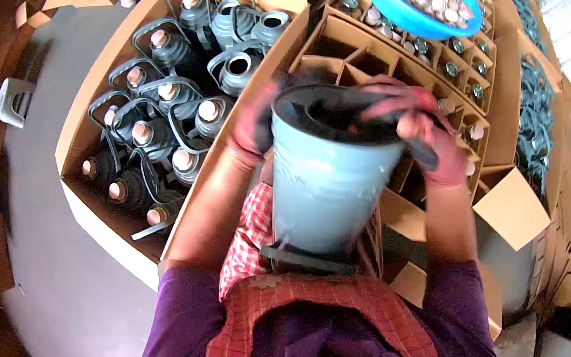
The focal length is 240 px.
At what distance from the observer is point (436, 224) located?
0.887ft

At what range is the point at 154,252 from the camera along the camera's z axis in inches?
17.15

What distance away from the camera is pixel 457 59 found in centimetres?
52.0

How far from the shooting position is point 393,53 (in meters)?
0.532

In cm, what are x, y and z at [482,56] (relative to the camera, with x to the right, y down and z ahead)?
(65.5, -41.4, 50.9)

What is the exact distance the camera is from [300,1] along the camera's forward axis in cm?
46.2

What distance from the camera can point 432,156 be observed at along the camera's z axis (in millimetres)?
184

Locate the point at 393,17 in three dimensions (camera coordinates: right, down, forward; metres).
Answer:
(0.287, -0.431, 0.481)

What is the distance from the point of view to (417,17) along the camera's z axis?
433mm

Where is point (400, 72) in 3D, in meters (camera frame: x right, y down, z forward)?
(0.318, -0.297, 0.561)

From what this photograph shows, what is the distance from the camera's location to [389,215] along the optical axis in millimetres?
617

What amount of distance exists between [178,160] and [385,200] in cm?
52.5

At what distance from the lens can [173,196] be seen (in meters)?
0.535
